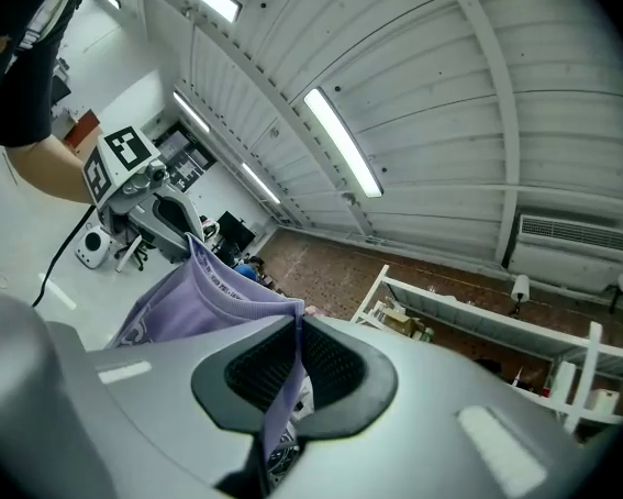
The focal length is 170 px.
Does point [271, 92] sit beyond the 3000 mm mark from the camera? no
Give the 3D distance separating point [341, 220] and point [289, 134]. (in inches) I'd say 76.7 in.
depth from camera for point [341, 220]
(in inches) Roughly 135.3 in from the viewpoint.
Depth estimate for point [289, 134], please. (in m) Point [289, 134] sits about 2.132 m away.
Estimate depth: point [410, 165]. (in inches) About 58.0 in from the camera.
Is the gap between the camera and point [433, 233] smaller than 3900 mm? yes
